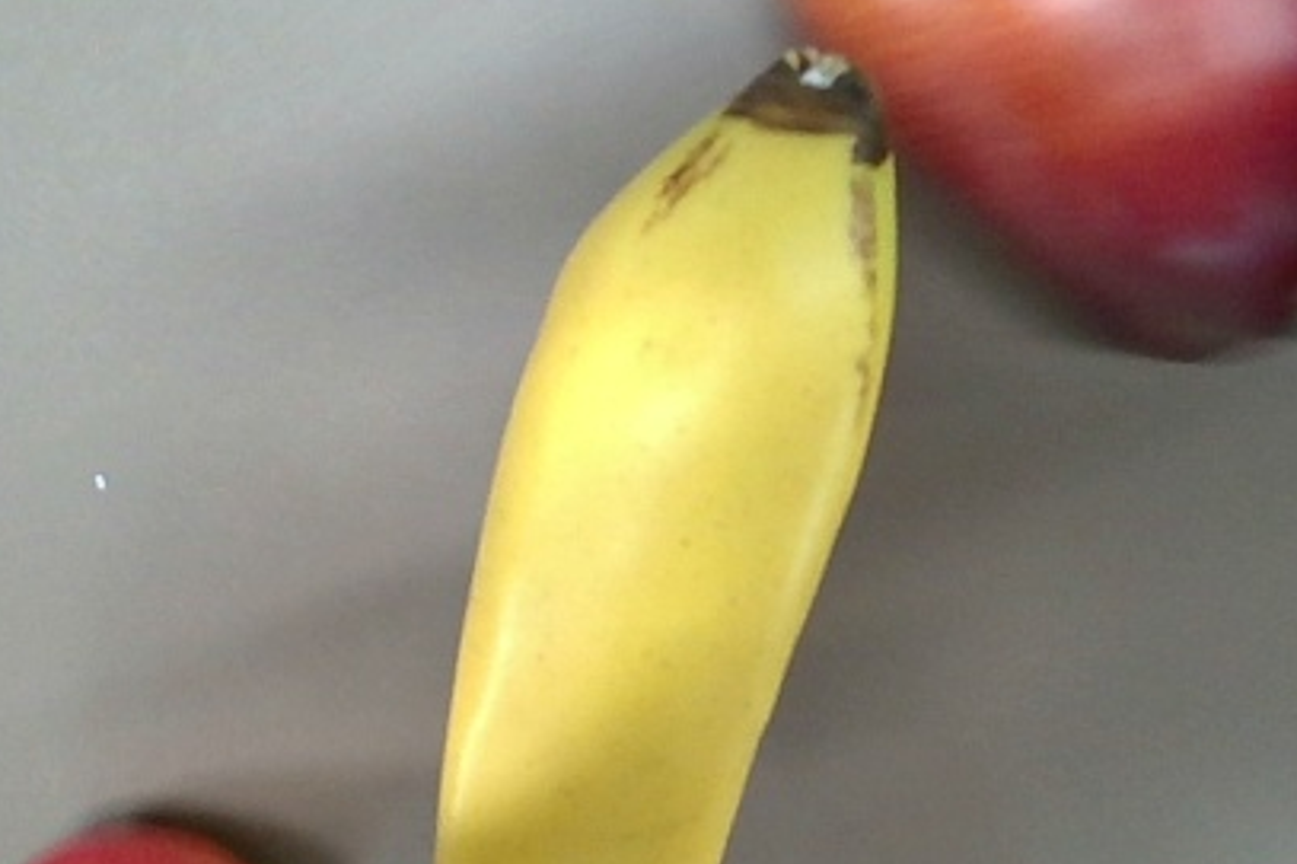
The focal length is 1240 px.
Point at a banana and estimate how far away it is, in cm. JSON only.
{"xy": [699, 384], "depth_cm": 10.8}
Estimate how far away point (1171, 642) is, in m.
0.260
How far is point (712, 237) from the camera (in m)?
0.108
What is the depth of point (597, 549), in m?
0.113
